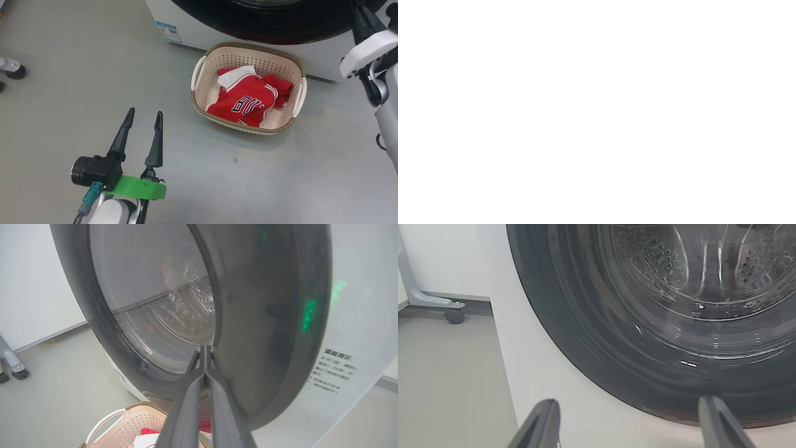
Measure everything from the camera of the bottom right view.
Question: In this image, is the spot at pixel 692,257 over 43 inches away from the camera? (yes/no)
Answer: no

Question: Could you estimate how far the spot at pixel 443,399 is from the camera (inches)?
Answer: 33.8

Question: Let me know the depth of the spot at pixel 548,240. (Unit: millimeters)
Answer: 399

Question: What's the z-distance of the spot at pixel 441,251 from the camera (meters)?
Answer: 1.035

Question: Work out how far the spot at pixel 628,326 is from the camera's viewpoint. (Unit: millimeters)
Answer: 448

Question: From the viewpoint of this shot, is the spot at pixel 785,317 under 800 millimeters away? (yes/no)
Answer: yes

